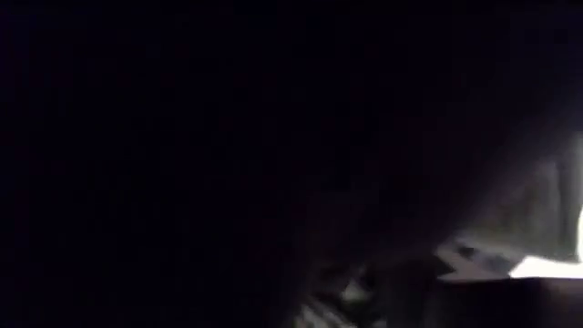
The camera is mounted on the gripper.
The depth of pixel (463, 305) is 4.4 cm.
